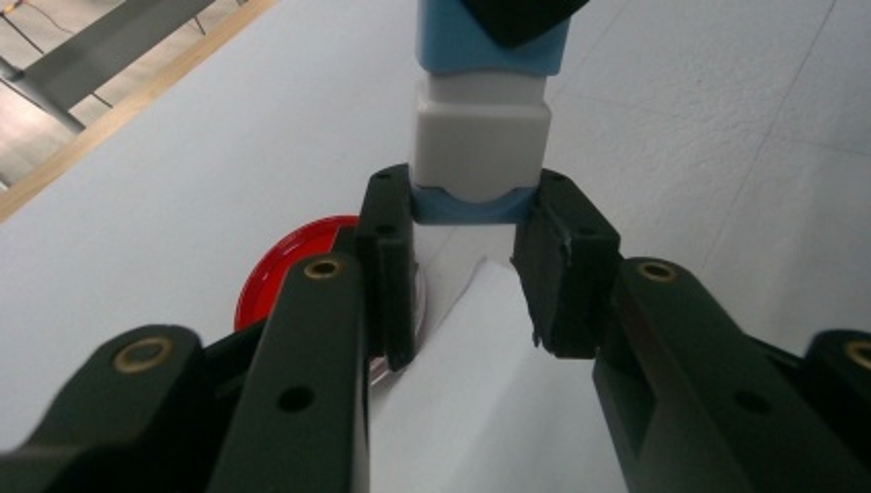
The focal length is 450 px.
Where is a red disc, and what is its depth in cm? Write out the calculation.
Position in the image: (309, 241)
Endpoints: (235, 318), (333, 216)
Apparent span = √((333 - 235)² + (318 - 216)²) = 141 px
Real span ≈ 5.7 cm
Depth = focal length × real span / apparent span = 450 × 5.7 / 141 = 18.2 cm
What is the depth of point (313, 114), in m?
0.273
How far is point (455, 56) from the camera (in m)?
0.090
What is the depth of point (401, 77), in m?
0.270
